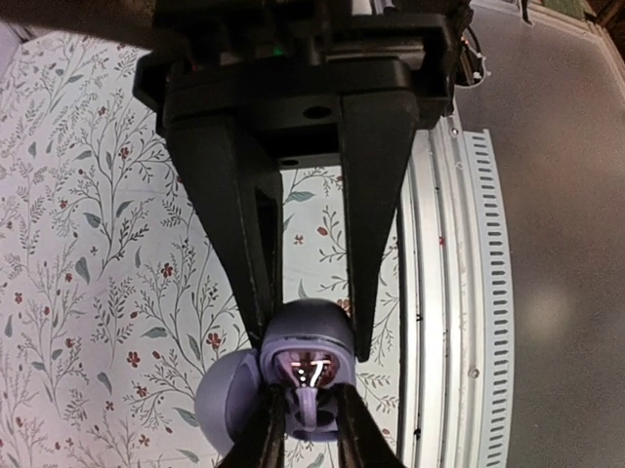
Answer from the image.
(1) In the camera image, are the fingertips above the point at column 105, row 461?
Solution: Yes.
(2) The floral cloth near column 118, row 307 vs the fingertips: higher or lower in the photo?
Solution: The floral cloth near column 118, row 307 is higher in the photo.
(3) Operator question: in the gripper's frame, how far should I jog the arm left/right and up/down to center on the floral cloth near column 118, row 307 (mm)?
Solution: Aligning the claw with the floral cloth near column 118, row 307 in the tool frame takes 209 millimetres to the left and 125 millimetres down.
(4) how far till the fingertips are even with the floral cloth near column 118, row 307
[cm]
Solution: Along the gripper's pointing direction, the floral cloth near column 118, row 307 lies ahead of the fingertips by 19 centimetres.
